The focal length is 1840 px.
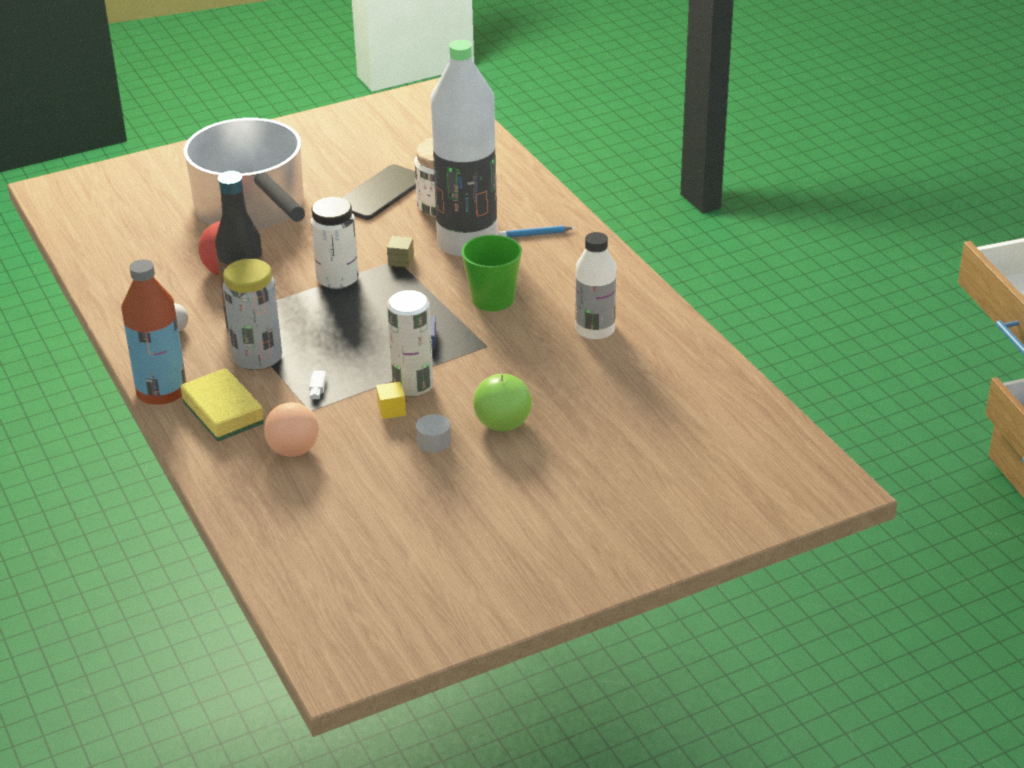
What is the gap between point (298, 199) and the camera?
2.737m

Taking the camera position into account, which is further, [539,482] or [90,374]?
[90,374]

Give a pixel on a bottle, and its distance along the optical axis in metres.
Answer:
(463, 152), 2.536 metres

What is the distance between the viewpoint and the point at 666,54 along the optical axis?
4.832 meters

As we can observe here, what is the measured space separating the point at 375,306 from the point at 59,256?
485 millimetres

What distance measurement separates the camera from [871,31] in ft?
16.144

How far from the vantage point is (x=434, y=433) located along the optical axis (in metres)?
2.267

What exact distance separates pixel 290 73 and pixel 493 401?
2.701 m

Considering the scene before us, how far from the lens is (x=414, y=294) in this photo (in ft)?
7.612

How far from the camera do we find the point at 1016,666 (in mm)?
3035

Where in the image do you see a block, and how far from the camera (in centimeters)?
[391,400], 232.1 centimeters

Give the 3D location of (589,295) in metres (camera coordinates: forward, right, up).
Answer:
(2.429, 0.102, 0.117)

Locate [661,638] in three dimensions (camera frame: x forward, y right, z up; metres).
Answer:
(3.100, 0.252, -0.429)

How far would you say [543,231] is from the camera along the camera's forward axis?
8.776ft

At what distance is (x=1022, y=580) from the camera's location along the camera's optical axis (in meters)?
3.200

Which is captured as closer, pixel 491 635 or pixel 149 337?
pixel 491 635

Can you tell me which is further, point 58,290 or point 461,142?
point 58,290

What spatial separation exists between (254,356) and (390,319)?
211 mm

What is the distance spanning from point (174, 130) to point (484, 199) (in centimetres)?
214.0
